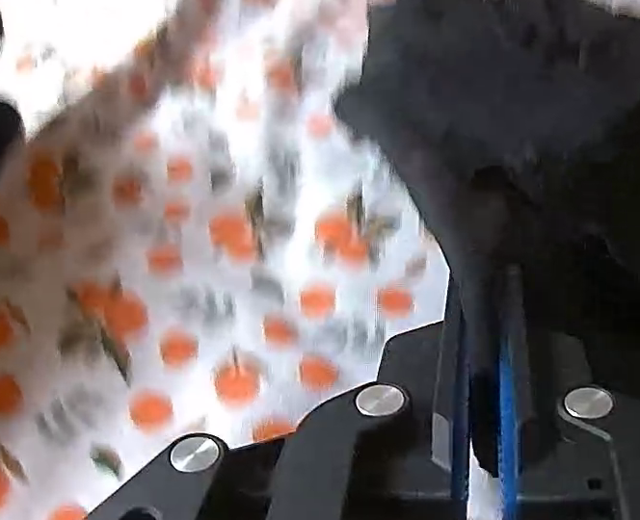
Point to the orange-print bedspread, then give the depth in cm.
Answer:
(171, 287), 31.8 cm

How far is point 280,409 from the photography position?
0.264m

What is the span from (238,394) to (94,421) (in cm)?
7.0

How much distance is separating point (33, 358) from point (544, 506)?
0.268 meters

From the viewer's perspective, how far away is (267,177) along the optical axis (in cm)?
39.5

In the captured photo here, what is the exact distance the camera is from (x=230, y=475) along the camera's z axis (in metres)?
0.079

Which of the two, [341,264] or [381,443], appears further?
[341,264]

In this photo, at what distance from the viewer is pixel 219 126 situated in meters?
0.425

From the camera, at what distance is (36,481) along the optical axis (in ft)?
0.744

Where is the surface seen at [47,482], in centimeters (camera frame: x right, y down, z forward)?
(-12.3, 10.0, 22.7)

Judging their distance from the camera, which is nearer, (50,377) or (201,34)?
(50,377)

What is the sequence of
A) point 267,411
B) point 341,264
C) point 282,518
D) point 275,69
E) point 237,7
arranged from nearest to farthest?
point 282,518, point 267,411, point 341,264, point 275,69, point 237,7

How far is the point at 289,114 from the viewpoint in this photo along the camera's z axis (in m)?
0.438

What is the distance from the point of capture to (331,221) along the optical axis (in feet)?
1.209

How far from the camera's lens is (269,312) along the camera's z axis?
1.029ft

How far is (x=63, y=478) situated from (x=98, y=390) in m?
0.051

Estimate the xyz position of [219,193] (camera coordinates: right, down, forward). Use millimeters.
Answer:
(-67, -41, 384)

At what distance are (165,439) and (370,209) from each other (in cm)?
19.7
